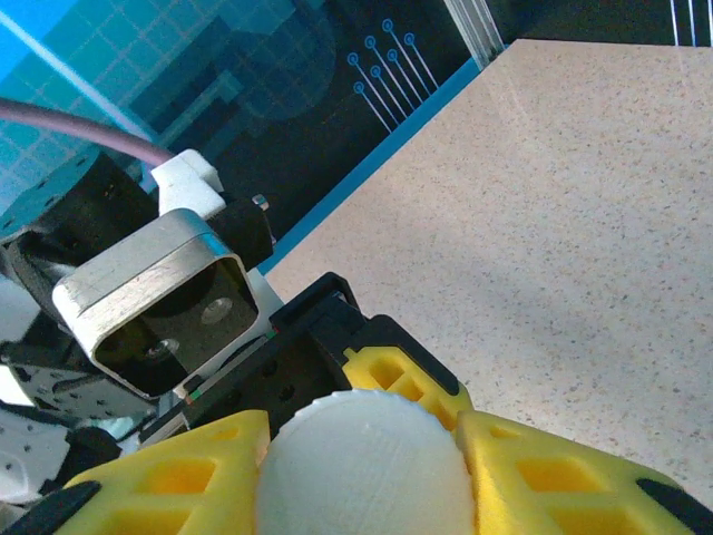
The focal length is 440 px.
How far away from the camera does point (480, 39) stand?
2.339 feet

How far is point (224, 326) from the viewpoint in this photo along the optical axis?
0.135 meters

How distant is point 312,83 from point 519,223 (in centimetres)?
40.0

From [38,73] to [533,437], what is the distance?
68.6cm

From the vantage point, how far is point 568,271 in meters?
0.381

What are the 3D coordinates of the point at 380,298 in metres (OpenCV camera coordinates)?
(0.026, 0.030, 0.505)

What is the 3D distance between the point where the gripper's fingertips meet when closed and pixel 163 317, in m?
0.062

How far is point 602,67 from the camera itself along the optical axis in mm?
513

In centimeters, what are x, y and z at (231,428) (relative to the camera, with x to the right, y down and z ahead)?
(-2.4, 2.9, 8.1)

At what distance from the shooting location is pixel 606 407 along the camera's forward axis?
0.300m

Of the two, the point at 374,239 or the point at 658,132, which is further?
the point at 374,239

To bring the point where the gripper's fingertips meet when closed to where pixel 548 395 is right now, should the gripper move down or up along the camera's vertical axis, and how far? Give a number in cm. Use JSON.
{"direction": "down", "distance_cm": 5.9}

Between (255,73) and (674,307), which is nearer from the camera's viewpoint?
(674,307)

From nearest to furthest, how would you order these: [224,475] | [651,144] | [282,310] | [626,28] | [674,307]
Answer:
[224,475], [282,310], [674,307], [651,144], [626,28]

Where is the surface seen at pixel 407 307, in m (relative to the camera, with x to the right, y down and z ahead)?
(0.053, 0.038, 0.472)

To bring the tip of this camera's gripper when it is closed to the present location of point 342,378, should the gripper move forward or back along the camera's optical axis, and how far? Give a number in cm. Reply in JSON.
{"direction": "forward", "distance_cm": 6.9}

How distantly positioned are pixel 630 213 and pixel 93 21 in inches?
25.20

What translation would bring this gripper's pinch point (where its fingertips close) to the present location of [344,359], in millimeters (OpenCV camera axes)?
(-6, -4, 58)

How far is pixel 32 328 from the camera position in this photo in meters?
0.235

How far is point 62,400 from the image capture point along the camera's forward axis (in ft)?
0.776

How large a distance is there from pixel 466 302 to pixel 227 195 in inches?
12.98

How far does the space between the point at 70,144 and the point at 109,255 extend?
593mm

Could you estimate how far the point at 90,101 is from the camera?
569 millimetres

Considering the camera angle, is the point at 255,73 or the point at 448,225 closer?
the point at 448,225

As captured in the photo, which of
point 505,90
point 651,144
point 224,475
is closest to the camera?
point 224,475

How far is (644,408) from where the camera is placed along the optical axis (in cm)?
28.7

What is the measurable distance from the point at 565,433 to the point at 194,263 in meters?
0.296
